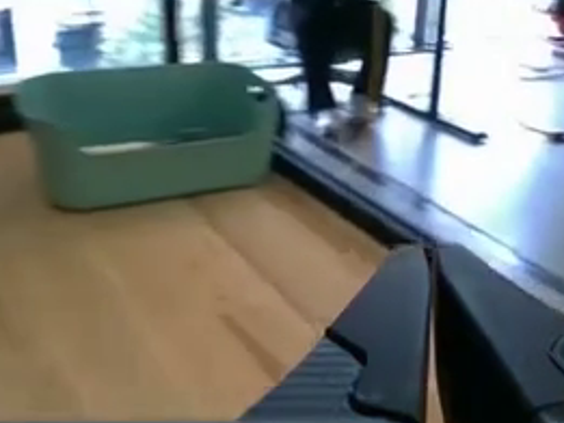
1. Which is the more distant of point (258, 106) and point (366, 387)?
Point (258, 106)
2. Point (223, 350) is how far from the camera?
406 millimetres
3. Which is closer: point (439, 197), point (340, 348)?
Point (340, 348)
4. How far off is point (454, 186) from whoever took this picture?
2813 millimetres
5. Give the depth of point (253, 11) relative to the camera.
3694 millimetres
